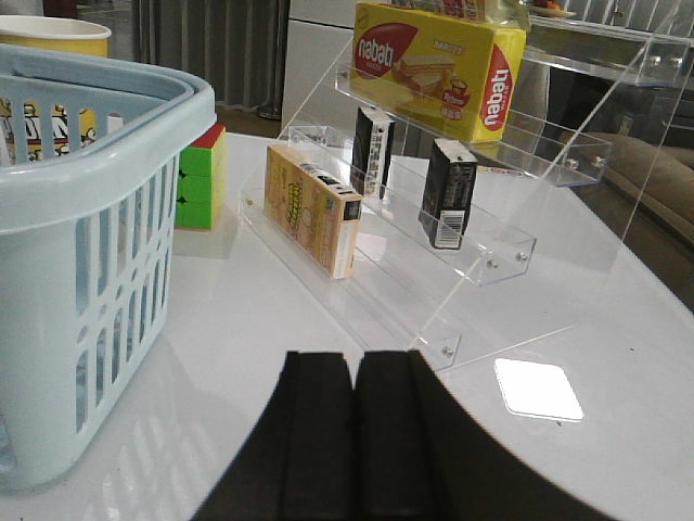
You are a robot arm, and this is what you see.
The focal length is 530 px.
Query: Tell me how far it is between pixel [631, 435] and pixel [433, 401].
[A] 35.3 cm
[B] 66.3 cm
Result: A
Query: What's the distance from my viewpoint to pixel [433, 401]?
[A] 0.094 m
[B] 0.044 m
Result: A
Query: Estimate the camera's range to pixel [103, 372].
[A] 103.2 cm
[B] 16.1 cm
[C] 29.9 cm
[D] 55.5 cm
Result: C
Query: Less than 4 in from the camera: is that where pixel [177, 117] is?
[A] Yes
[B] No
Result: B
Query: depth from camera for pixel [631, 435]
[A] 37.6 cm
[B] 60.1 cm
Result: A
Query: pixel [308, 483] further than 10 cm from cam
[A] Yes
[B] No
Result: B
